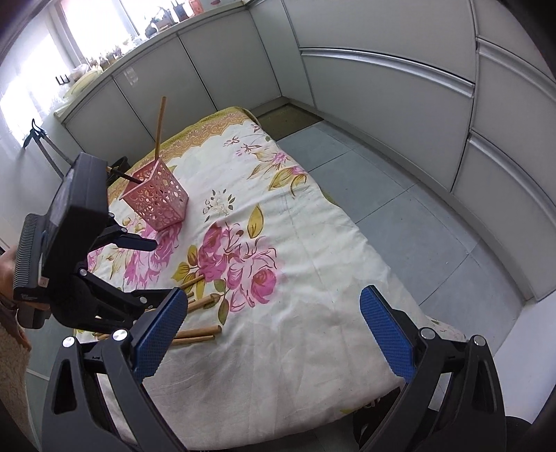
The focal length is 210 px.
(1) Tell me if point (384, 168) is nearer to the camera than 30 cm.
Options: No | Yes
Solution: No
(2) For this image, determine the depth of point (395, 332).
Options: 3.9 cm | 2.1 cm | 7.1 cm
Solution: 7.1 cm
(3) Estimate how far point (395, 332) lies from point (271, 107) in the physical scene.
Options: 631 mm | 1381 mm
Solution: 1381 mm
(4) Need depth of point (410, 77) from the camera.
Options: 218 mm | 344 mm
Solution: 344 mm
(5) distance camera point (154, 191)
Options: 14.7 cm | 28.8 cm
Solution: 28.8 cm
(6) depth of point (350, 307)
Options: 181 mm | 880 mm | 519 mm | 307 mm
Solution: 181 mm
